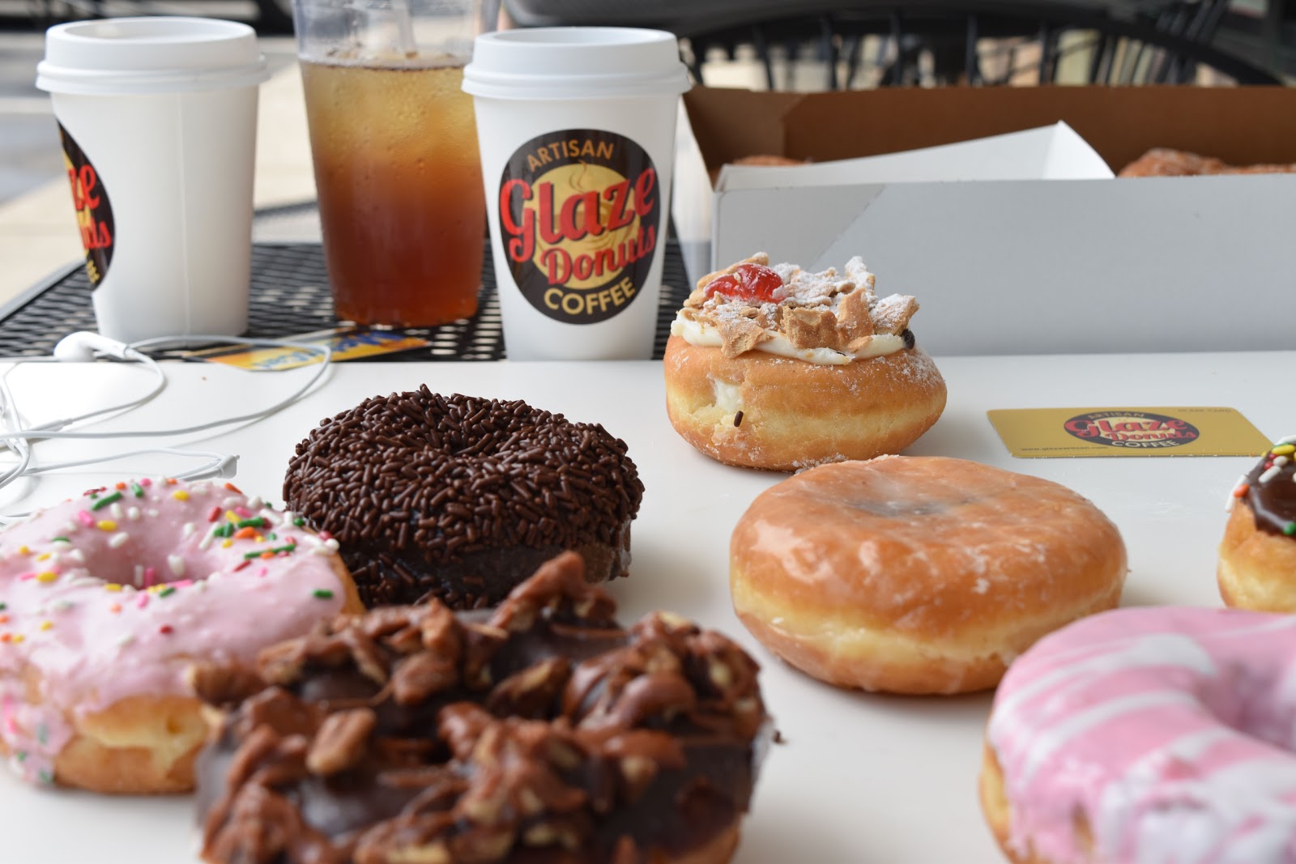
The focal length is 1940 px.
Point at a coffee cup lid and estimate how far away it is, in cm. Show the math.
Position in the image: (151, 57)
Edges: (36, 65), (259, 52)
Span in the image = √((259 - 36)² + (65 - 52)²) = 223 px
Physical span ≈ 7.7 cm
Distance = focal length · physical span / span in the image = 1940 · 7.7 / 223 = 67.0 cm
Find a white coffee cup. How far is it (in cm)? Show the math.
Position in the image: (578, 183)
Edges: (576, 27), (581, 359)
Span in the image = √((581 - 576)² + (359 - 27)²) = 332 px
Physical span ≈ 11.3 cm
Distance = focal length · physical span / span in the image = 1940 · 11.3 / 332 = 66.0 cm
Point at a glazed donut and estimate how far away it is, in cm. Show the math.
Position in the image: (917, 569)
Edges: (730, 580), (1123, 561)
Span in the image = √((1123 - 730)² + (580 - 561)²) = 393 px
Physical span ≈ 10.0 cm
Distance = focal length · physical span / span in the image = 1940 · 10.0 / 393 = 49.4 cm
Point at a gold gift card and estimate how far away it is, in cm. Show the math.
Position in the image: (1127, 432)
Edges: (995, 427), (1267, 440)
Span in the image = √((1267 - 995)² + (440 - 427)²) = 272 px
Physical span ≈ 8.7 cm
Distance = focal length · physical span / span in the image = 1940 · 8.7 / 272 = 62.1 cm
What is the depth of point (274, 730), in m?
0.413
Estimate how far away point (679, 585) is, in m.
0.537
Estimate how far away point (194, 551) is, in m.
0.498
